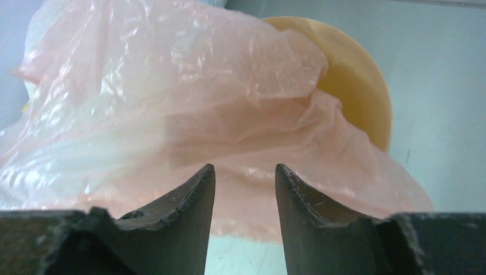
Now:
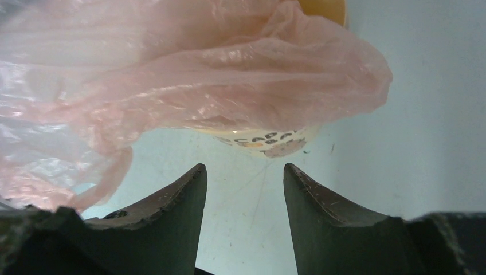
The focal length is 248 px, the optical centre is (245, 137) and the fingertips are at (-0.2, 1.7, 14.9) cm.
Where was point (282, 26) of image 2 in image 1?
[321, 130]
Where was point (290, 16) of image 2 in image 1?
[331, 118]
